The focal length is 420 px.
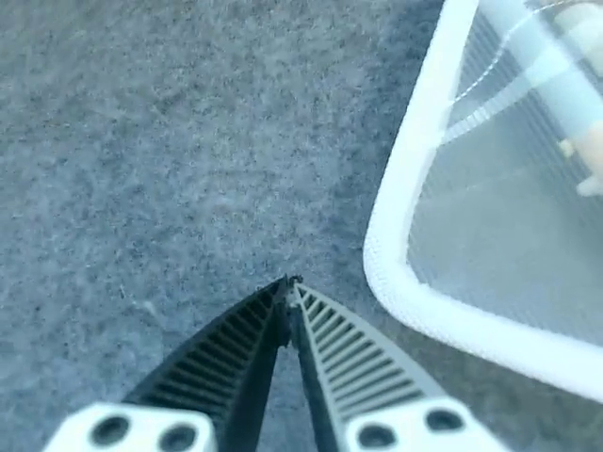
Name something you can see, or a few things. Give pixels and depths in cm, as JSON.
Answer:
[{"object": "pale tube", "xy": [556, 79], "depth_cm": 13.8}]

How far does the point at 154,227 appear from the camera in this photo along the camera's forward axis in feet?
0.530

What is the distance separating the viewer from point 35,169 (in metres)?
0.182

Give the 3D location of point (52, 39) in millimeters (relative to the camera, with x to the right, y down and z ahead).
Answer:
(-116, -87, 198)

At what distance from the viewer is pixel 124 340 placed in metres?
0.153

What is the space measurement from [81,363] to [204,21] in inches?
5.65

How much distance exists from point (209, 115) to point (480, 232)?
108mm

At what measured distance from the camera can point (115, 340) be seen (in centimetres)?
15.4

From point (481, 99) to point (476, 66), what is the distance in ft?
0.041

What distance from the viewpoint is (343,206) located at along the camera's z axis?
0.145 meters

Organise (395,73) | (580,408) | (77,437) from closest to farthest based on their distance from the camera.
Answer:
(77,437) → (580,408) → (395,73)

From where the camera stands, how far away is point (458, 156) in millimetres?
140

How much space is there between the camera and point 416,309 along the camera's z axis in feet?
0.399

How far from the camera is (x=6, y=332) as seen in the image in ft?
0.544

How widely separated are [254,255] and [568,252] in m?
0.098

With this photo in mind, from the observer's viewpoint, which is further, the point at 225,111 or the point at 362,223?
the point at 225,111

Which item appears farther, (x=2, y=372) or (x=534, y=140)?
(x=2, y=372)

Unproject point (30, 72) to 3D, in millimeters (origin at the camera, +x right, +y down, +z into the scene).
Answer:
(-125, -71, 196)
